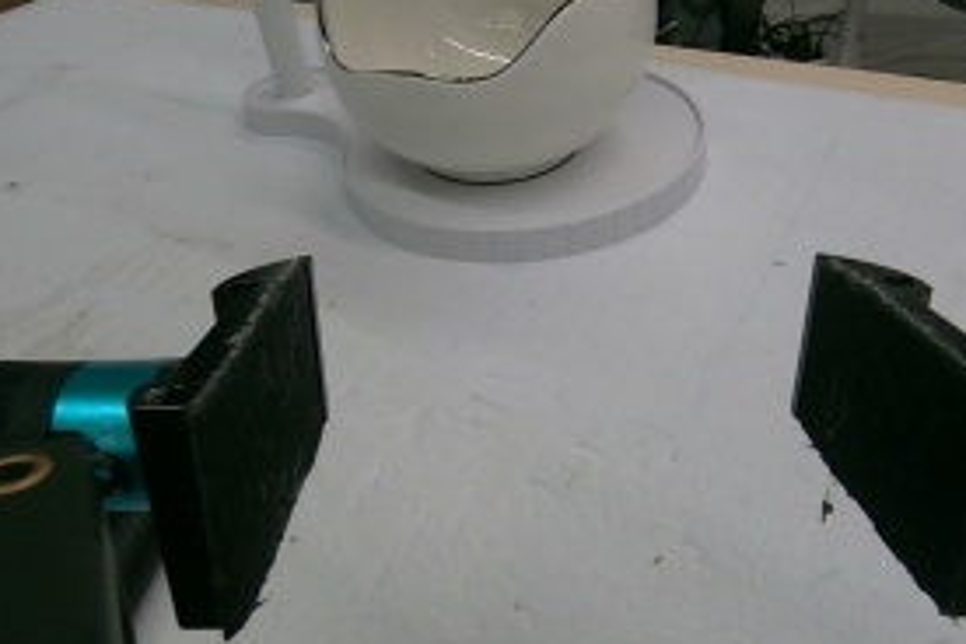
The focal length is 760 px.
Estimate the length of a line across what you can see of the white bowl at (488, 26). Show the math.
Actual span: about 12.2 cm
Edges: (327, 56), (645, 56)
Span in pixels = 645 - 327 = 318 px
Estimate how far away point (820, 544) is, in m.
0.20
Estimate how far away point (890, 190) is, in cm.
31.3
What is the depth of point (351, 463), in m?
0.23
